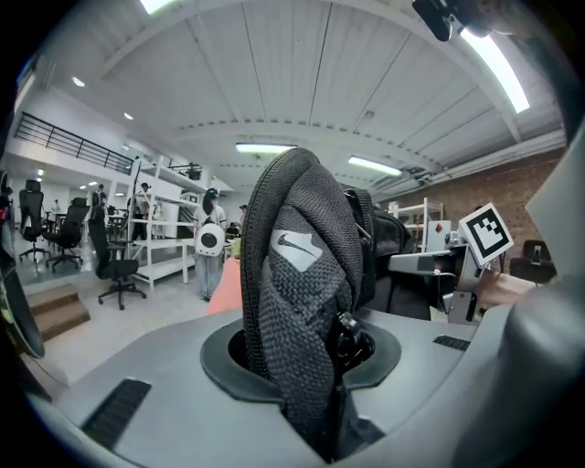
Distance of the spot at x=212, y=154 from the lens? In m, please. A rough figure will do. 3.17 meters.
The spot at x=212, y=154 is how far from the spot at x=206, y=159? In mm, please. 318 millimeters.
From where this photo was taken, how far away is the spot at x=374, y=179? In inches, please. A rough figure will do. 154 inches.
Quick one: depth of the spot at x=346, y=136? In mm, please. 2104 millimeters.
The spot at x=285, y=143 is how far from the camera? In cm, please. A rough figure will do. 268 centimeters.
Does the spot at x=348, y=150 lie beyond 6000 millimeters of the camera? No.
